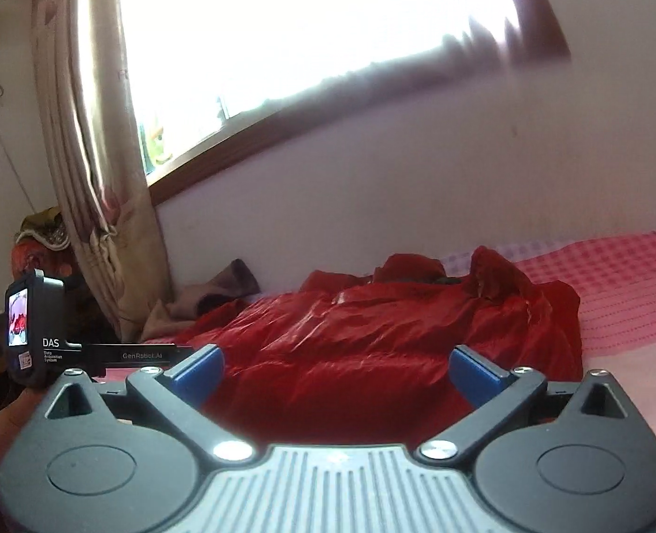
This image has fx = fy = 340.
<question>Distance of the surface at (136,2) from camera < 0.6 metres?</question>
<answer>no</answer>
<question>Distance of the surface at (588,154) from camera < 0.24 metres?</question>
<answer>no</answer>
<question>Distance of the surface at (114,330) from camera < 2 metres?</question>
<answer>yes</answer>
<question>Distance of the surface at (92,291) from camera < 0.5 metres?</question>
<answer>no</answer>
<question>Distance of the surface at (124,231) from camera < 0.56 metres?</question>
<answer>no</answer>
<question>Distance of the surface at (165,150) from camera < 0.7 metres?</question>
<answer>no</answer>
<question>Would you say the surface at (76,268) lies more than 0.4 metres from where the camera is?</question>
<answer>yes</answer>
